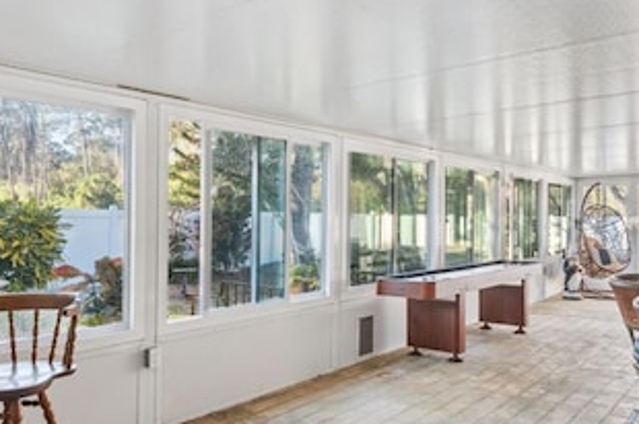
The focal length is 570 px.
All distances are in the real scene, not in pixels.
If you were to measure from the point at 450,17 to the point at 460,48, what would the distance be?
442 mm

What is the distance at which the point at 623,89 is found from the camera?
133 inches

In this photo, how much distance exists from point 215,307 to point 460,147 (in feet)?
11.6

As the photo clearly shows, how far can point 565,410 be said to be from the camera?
399 centimetres

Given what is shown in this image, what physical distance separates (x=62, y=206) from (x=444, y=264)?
4.61 meters

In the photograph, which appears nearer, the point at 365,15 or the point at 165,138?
the point at 365,15

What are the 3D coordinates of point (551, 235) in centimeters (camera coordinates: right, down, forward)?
(418, 43, 991)

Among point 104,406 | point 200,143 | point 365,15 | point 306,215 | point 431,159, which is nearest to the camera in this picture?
point 365,15

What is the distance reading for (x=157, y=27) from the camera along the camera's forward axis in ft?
8.37

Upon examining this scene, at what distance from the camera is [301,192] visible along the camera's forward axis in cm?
519

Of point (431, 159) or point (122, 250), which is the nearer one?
point (122, 250)

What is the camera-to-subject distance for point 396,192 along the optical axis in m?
6.31

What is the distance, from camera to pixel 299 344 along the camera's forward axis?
494 cm

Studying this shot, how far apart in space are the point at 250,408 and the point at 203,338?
0.64 metres

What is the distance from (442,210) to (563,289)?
15.3 ft

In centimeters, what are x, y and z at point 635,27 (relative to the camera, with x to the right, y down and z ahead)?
(132, -77, 227)

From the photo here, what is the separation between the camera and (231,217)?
14.9ft

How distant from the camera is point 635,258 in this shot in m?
9.67

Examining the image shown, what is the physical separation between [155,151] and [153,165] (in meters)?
0.10

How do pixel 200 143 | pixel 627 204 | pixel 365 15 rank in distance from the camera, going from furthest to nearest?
1. pixel 627 204
2. pixel 200 143
3. pixel 365 15

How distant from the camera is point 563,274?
33.5 feet

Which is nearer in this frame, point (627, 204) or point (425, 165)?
point (425, 165)

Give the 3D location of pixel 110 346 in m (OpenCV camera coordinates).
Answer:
(-1.27, 0.83, 3.65)
